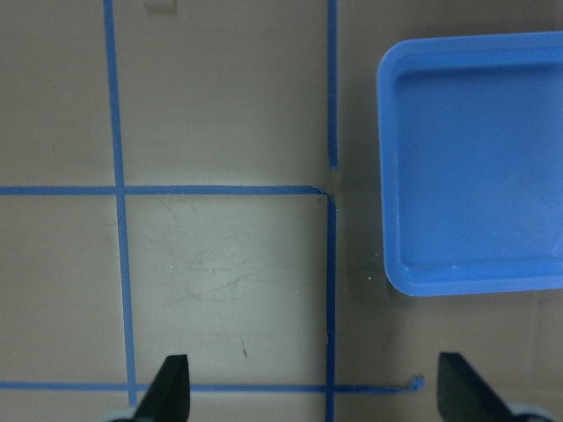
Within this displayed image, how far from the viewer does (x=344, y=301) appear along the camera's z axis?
482 mm

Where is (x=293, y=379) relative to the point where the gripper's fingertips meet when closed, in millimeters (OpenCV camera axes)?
(-1, 146, 336)

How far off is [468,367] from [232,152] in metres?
0.368

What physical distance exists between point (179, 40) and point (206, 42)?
3.0 cm

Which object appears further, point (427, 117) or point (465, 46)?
point (427, 117)

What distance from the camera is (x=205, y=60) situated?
1.463ft

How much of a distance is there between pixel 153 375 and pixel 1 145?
322 mm

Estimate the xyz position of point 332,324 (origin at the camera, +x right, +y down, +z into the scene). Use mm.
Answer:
(58, 134, 486)

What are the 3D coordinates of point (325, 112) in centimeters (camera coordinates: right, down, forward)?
(4.6, -11.2, 45.2)

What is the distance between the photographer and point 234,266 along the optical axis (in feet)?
1.568

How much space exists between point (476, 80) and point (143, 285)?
0.441 m

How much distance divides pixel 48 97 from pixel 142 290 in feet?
0.795

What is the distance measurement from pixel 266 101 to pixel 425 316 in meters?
0.311

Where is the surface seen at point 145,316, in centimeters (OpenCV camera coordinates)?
(-16.5, 12.5, 48.8)

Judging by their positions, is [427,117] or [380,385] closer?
[427,117]

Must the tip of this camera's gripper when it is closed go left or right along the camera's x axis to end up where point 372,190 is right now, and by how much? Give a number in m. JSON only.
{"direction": "right", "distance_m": 0.088}

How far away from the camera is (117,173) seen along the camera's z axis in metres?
0.464

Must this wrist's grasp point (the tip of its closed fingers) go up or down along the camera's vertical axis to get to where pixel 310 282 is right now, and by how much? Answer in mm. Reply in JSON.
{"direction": "down", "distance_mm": 25}

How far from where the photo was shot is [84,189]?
468 mm

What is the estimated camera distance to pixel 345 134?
45.5 centimetres

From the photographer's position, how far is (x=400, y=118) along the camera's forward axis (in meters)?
0.450

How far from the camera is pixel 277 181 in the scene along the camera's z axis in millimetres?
464

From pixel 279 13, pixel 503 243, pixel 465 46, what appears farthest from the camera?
pixel 503 243

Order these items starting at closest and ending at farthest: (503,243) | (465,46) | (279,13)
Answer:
(465,46) → (279,13) → (503,243)

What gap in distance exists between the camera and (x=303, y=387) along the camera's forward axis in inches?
19.59

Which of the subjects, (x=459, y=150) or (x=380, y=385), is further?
(x=380, y=385)

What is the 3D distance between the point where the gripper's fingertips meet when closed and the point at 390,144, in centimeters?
31.1
